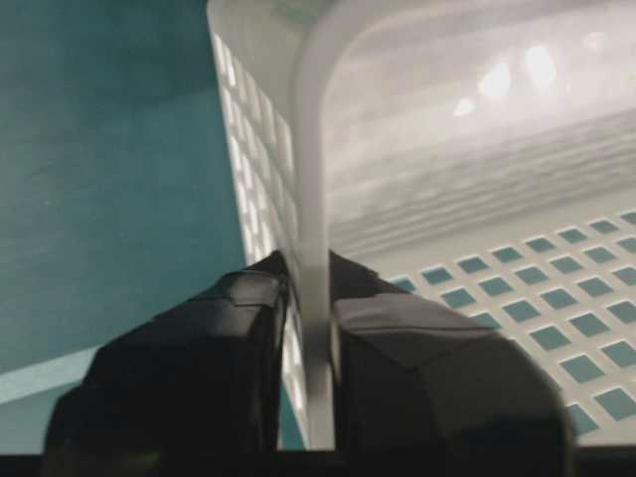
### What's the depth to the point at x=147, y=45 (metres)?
About 0.200 m.

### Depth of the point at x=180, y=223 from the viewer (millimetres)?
About 230 mm.

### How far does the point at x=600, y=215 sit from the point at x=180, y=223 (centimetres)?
About 17.2 cm.

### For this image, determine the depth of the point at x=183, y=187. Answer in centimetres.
About 22.4 cm.

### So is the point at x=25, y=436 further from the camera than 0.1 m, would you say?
Yes.

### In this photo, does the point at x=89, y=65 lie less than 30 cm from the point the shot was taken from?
Yes.

